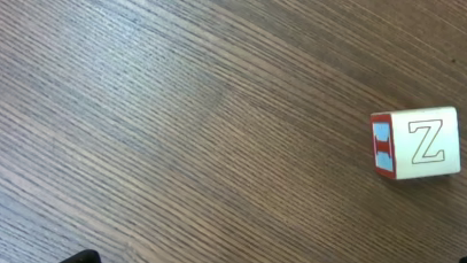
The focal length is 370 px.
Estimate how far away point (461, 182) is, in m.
0.198
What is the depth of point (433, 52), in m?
0.194
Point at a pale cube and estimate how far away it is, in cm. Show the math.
Pixel: (415, 132)
Opposite edges: (373, 147), (457, 139)
Apparent size = sqrt((457 - 373)^2 + (147 - 139)^2) = 84 px
True size: about 3.8 cm
Depth = focal length * true size / apparent size = 370 * 3.8 / 84 = 16.7 cm
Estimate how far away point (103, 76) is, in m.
0.180
